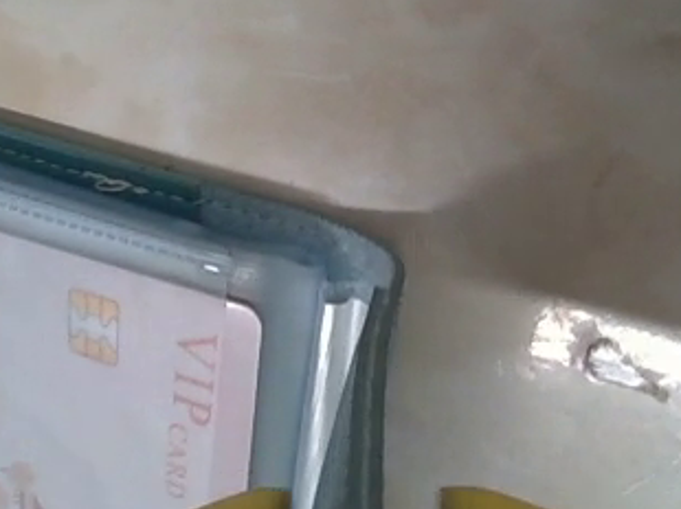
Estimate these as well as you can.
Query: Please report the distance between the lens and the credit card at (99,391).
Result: 13.6 centimeters
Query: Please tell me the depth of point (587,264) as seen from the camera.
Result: 11.4 centimeters
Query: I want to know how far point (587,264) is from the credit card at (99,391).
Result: 7.6 centimeters
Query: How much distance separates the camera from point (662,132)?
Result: 10.5 centimeters
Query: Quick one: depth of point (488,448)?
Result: 13.1 centimeters
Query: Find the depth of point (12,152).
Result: 13.8 centimeters
